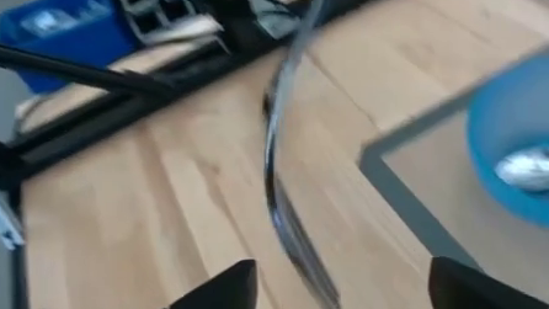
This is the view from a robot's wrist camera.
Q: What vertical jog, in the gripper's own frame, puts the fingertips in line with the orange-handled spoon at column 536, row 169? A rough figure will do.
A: It's 4 centimeters down in the gripper's frame.
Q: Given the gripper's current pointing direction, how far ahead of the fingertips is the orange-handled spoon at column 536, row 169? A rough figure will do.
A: 25 centimeters forward.
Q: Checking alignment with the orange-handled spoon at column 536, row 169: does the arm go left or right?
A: Right, I think.
